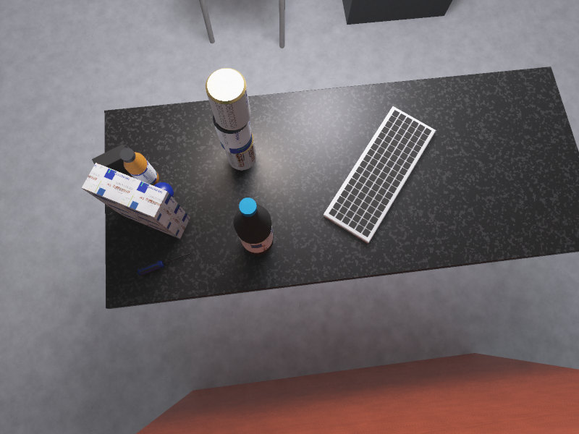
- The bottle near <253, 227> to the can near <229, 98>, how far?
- 24 cm
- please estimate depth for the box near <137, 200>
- Depth: 79 cm.
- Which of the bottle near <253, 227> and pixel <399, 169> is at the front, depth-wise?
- Closer: the bottle near <253, 227>
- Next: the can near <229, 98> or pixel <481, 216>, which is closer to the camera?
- Looks like the can near <229, 98>.
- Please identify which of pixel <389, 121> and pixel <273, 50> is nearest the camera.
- I'd say pixel <389, 121>.
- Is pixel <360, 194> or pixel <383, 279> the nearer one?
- Pixel <360, 194>, it seems.
